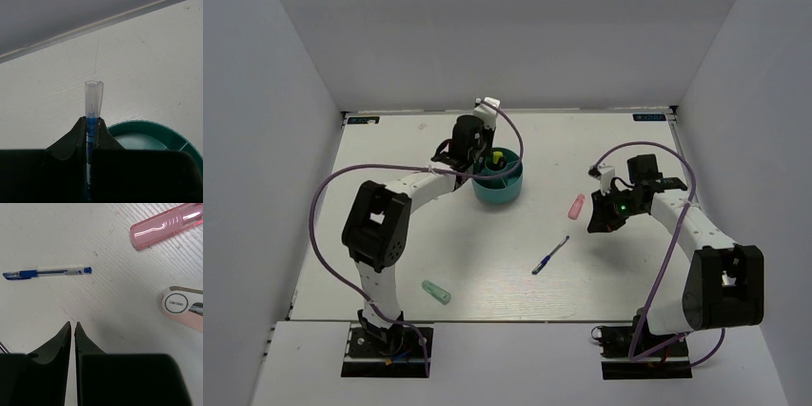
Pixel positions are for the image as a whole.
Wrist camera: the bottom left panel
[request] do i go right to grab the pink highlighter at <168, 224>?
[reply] yes
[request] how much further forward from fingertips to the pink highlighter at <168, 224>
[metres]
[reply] 0.086
